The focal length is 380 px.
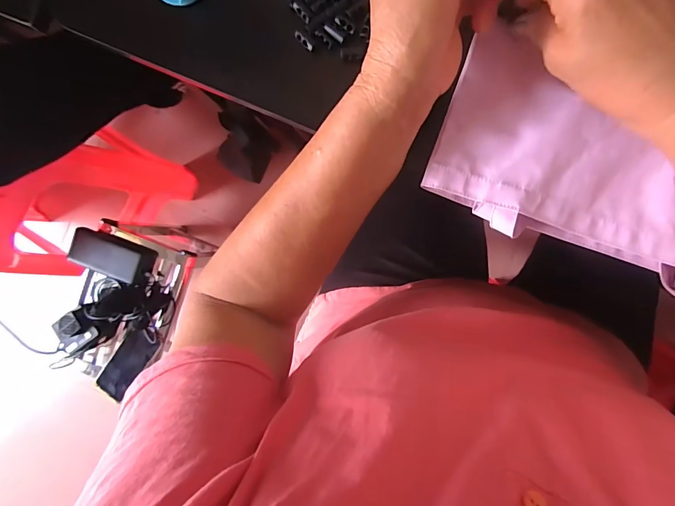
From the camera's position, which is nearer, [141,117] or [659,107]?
[659,107]

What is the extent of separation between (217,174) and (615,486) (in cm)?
110.5

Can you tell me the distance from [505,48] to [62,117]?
2.371ft

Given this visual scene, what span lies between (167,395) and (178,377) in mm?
12

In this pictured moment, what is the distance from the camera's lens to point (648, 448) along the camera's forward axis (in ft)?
0.653

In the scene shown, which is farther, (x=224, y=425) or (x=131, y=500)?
(x=224, y=425)

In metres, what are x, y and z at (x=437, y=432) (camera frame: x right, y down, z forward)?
(0.054, 0.096, 0.202)

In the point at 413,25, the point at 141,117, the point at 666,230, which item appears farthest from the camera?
the point at 141,117

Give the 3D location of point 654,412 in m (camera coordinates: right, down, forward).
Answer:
(0.197, 0.099, 0.225)

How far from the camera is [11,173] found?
0.652 metres

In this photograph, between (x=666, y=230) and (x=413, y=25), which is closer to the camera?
(x=413, y=25)

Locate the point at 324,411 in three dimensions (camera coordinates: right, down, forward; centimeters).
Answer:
(-0.7, 9.1, 22.3)

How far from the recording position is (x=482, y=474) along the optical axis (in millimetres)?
187

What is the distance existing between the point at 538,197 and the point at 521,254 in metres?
0.374

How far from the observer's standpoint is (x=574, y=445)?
0.201m

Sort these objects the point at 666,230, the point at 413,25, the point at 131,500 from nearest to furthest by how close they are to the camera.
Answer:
the point at 131,500 → the point at 413,25 → the point at 666,230

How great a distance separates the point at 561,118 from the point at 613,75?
0.055 m

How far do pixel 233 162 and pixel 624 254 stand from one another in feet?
2.559

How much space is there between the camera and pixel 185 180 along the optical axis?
110.0cm

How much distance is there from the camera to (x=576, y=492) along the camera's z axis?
183 millimetres

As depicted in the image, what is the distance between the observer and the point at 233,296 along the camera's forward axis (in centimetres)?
30.2

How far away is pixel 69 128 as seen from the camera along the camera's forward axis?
27.80 inches

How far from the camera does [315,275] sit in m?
0.323
